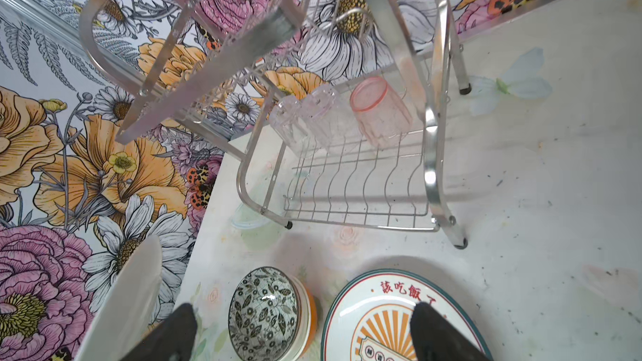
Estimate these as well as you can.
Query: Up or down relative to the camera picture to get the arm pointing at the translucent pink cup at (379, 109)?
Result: up
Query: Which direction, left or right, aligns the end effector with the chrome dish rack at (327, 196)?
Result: right
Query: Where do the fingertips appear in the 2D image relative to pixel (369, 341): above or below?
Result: above
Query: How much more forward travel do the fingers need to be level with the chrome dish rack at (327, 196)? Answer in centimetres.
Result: 34.8 cm
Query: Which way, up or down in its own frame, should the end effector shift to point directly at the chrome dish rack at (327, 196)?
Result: down
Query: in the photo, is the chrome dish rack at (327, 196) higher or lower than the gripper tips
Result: higher
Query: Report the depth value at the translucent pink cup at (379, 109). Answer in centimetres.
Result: 31.1 cm
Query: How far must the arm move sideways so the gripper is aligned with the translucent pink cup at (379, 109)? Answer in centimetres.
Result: right 10.4 cm
